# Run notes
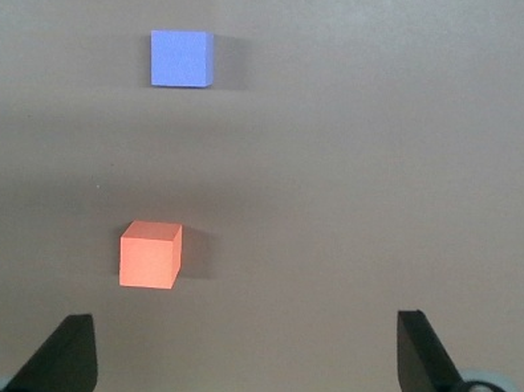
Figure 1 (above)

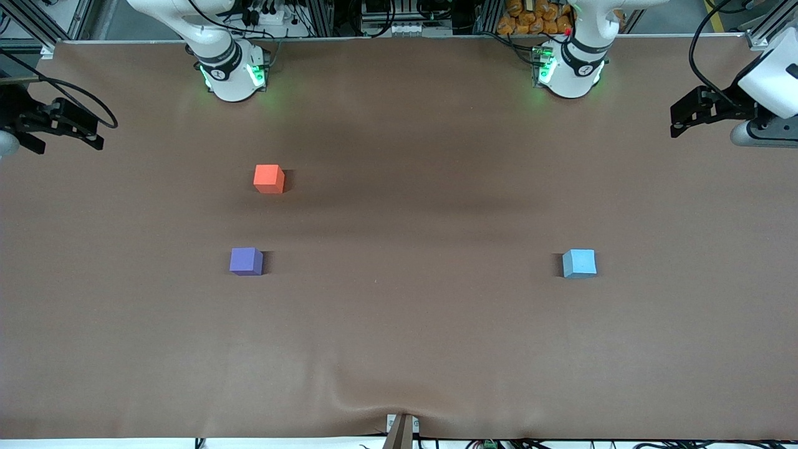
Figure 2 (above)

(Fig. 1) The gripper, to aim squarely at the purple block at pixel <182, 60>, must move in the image up.
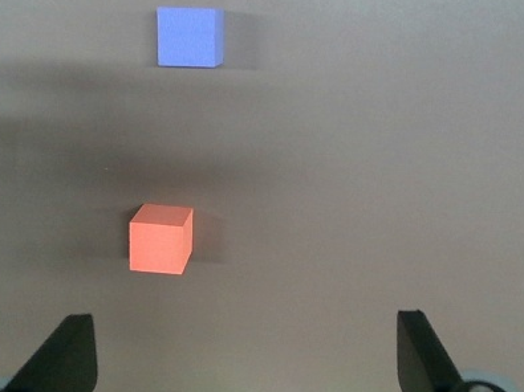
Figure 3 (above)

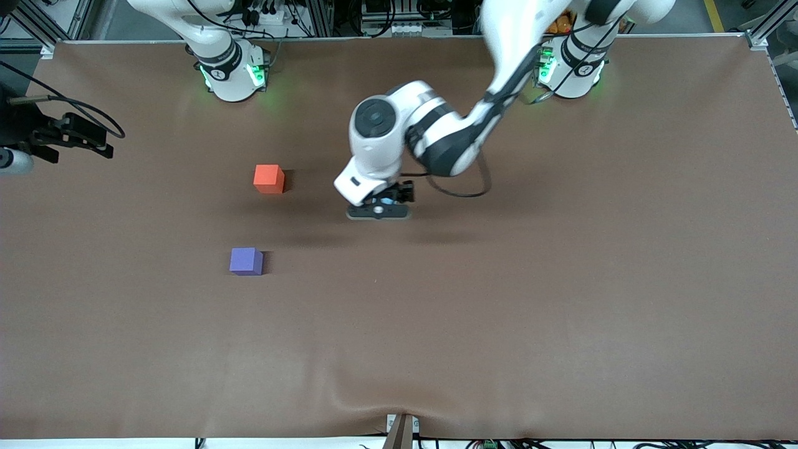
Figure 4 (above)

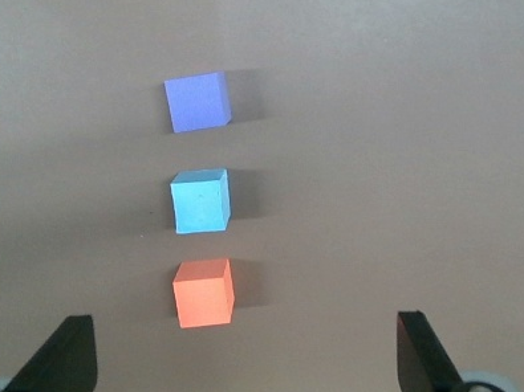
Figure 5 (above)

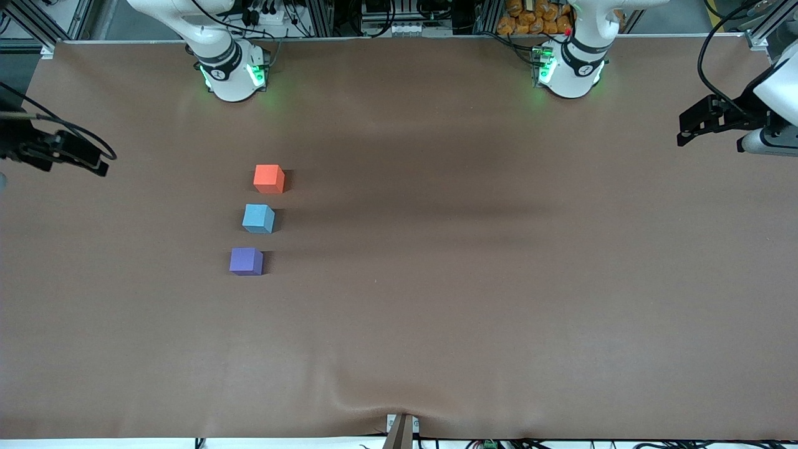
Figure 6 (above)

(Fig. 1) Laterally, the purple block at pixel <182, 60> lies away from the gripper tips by nine centimetres to the left.
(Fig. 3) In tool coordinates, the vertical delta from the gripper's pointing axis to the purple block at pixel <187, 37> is twelve centimetres up.
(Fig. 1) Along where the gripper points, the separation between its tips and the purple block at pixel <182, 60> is forty-one centimetres.
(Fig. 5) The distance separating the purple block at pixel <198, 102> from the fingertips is forty-three centimetres.
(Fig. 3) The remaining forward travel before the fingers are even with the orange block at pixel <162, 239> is forty-one centimetres.
